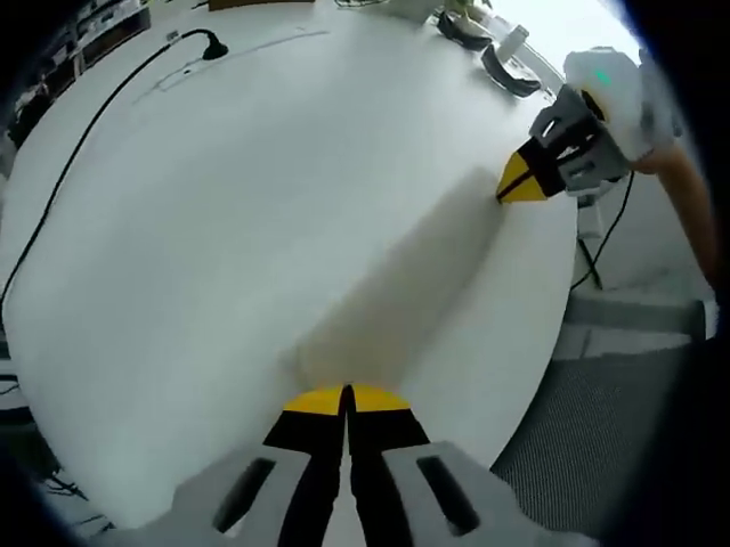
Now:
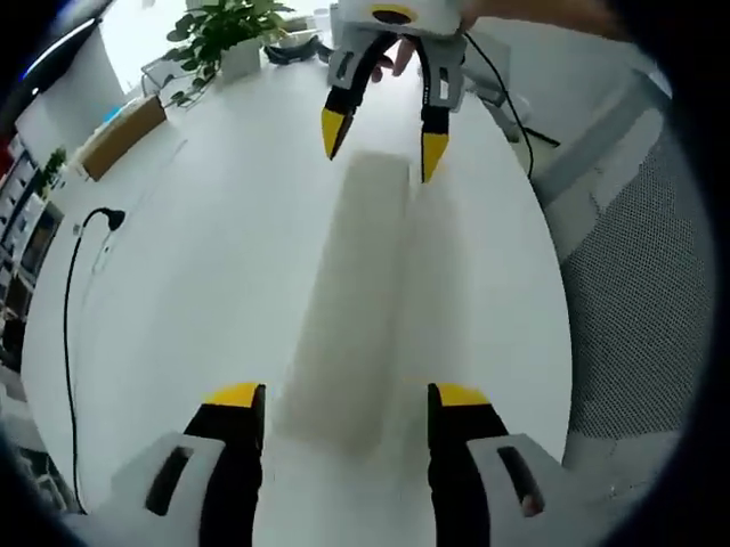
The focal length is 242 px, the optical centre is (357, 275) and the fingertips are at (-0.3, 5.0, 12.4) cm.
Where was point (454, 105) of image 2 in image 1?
[571, 189]
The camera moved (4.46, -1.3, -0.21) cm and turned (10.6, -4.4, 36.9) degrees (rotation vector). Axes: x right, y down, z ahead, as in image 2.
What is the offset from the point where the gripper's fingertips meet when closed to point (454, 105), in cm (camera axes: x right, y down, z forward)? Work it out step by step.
In image 1: (571, 189)
Lens distortion: too large to triangulate
Depth: about 13.8 cm
Right of the camera: about 7.4 cm
Down from the camera: about -12.9 cm
Offset = (right, down, depth) - fingertips = (7.4, -12.9, 13.8) - (-0.3, 5.0, 12.4) = (7.7, -17.9, 1.4) cm
Between the fingers? no
